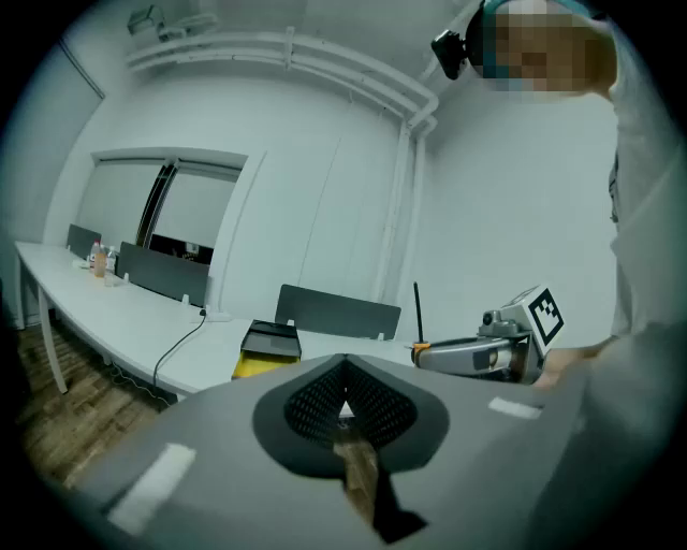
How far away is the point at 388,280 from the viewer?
1.178m

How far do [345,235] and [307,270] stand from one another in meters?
0.351

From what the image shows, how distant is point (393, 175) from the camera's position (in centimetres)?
124.0

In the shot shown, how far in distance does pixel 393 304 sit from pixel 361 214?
712mm

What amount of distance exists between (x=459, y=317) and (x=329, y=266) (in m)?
0.905

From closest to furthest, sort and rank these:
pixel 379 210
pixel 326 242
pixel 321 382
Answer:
pixel 321 382 < pixel 326 242 < pixel 379 210

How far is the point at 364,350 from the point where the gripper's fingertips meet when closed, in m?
0.788

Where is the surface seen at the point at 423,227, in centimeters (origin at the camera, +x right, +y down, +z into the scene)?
(64.3, -37.9, 120.7)

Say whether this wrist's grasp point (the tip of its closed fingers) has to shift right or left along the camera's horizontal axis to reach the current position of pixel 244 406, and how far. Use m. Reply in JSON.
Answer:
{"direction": "left", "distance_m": 0.042}

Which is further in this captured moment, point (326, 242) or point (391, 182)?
point (391, 182)

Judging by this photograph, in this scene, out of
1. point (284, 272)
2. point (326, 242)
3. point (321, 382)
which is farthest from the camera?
point (326, 242)

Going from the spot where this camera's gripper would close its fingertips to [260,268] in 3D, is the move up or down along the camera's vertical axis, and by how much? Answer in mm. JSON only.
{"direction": "up", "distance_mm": 91}

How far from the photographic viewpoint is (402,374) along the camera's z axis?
70mm

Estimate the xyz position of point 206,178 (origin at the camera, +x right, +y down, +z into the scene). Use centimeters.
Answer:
(-109.3, -76.0, 95.0)

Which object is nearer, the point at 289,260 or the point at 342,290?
the point at 289,260

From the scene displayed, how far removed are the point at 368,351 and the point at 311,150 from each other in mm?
1404

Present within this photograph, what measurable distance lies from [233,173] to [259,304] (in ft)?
3.391

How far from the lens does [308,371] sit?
77 millimetres

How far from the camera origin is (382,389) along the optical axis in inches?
2.51

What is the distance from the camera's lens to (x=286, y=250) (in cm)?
99.1

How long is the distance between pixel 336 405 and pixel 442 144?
6.889 feet

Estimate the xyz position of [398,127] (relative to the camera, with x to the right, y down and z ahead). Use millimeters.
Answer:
(568, -1521, 1290)

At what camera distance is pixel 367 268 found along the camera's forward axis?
1158mm

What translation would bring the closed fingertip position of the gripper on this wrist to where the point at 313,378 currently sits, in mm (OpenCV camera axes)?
(-22, -4, -41)

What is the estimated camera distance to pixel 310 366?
0.083m

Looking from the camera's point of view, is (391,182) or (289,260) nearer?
(289,260)

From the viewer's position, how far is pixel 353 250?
1.127 m
